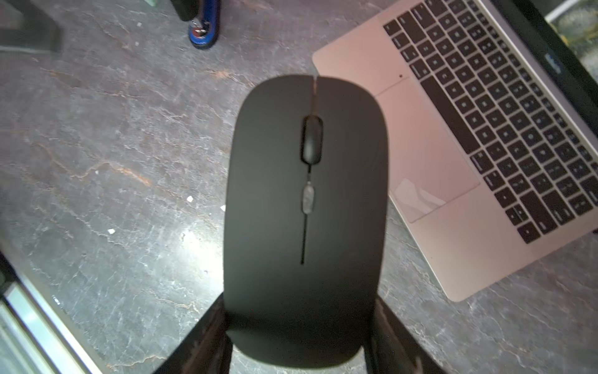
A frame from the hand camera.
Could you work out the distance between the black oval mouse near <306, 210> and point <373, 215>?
2.3 centimeters
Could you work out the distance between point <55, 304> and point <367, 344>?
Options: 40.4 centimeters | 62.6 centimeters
40.4 centimeters
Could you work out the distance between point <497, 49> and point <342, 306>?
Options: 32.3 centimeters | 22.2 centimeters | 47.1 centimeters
32.3 centimeters
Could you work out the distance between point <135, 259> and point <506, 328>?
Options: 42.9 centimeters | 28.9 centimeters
42.9 centimeters
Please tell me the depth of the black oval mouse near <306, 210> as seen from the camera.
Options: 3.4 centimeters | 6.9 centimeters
6.9 centimeters
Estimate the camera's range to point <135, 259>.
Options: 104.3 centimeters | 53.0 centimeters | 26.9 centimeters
26.9 centimeters
